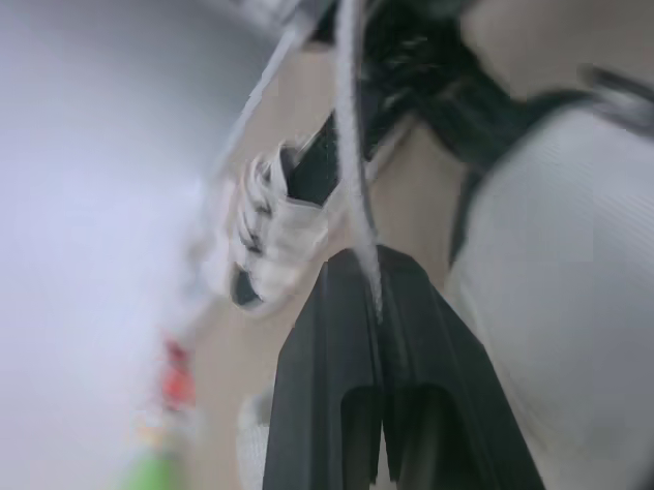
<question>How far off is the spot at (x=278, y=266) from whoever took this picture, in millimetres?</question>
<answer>Roughly 367 mm.</answer>
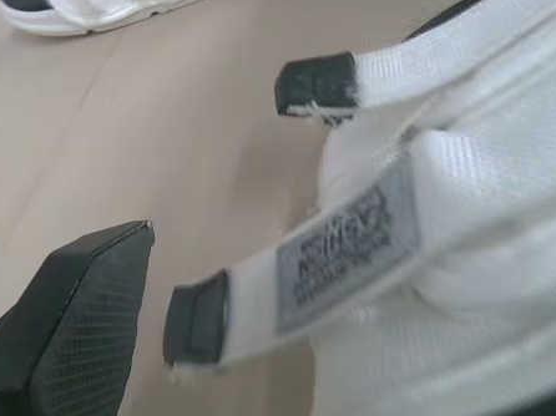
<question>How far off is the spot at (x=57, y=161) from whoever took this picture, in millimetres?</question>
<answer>Roughly 222 mm.</answer>
